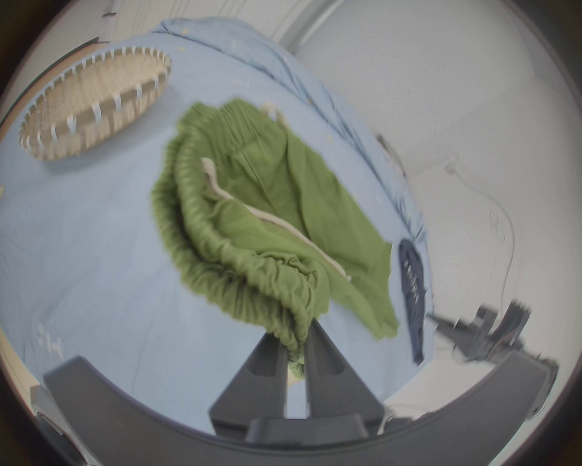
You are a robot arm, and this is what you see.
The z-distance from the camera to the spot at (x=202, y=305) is 6.0 inches.
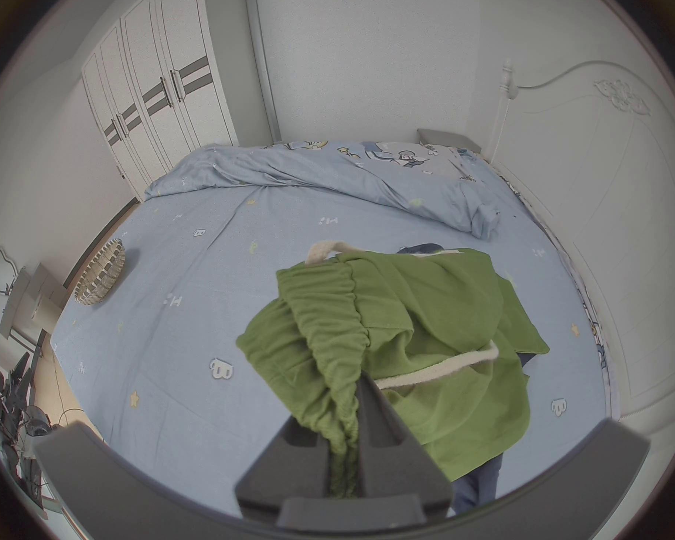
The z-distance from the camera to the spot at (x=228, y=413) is 8.9 inches.
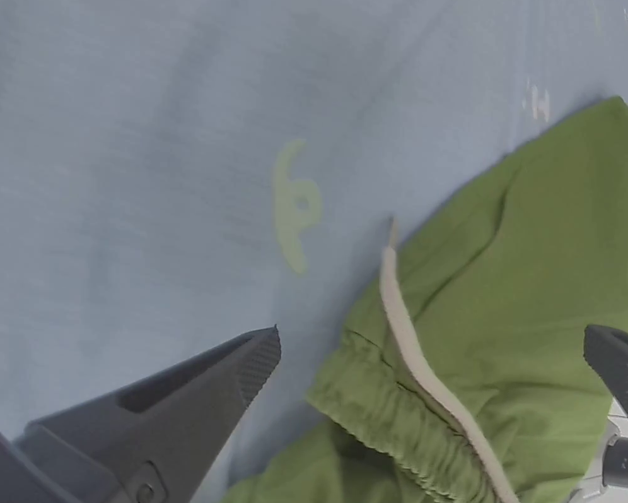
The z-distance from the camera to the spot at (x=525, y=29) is 6.7 inches.
